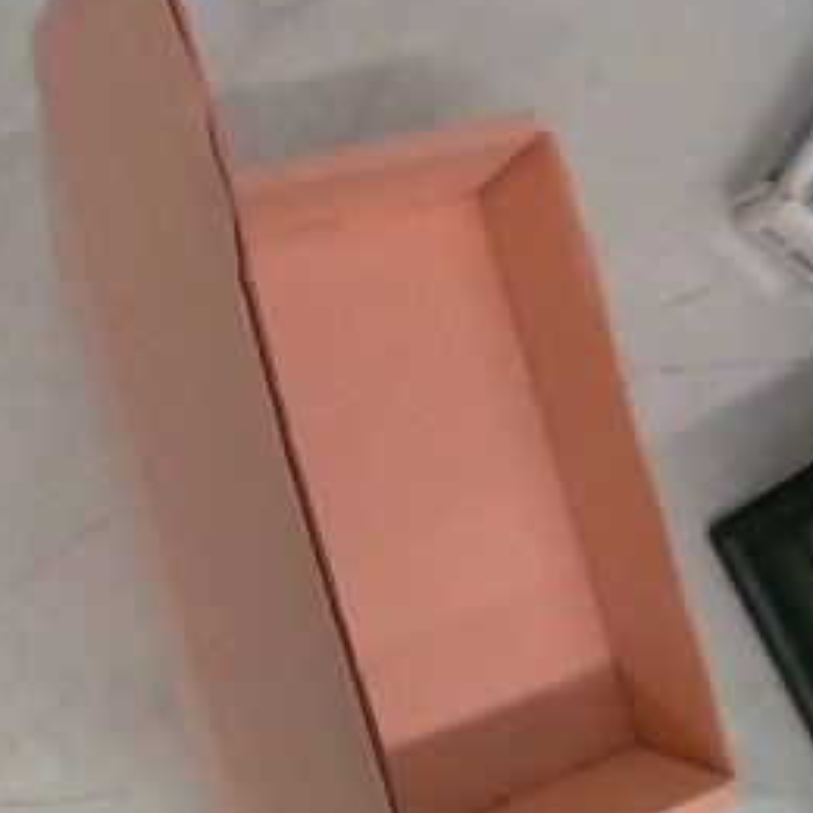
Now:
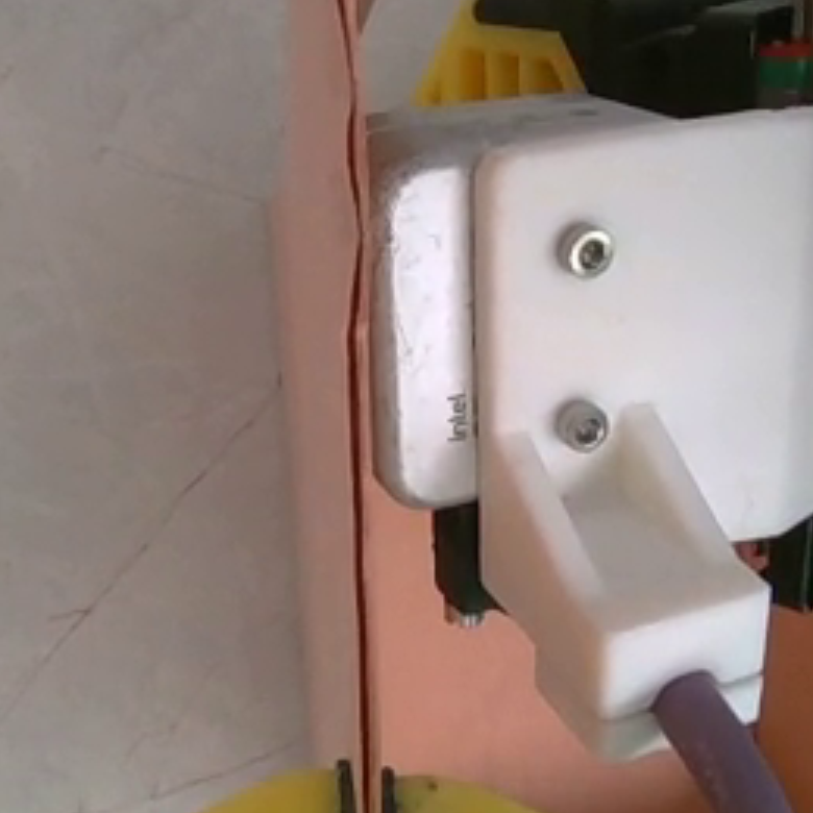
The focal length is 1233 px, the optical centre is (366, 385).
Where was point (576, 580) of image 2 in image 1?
moved
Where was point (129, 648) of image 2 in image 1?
out of view
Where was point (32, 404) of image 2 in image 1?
out of view
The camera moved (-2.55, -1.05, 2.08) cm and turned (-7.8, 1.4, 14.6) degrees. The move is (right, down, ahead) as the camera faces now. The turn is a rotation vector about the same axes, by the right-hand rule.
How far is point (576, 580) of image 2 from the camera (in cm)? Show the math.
In image 1: it moved, so can't triangulate
Depth ≈ 12.0 cm
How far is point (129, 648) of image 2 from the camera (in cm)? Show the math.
In image 1: out of view, so can't triangulate
Depth ≈ 24.5 cm
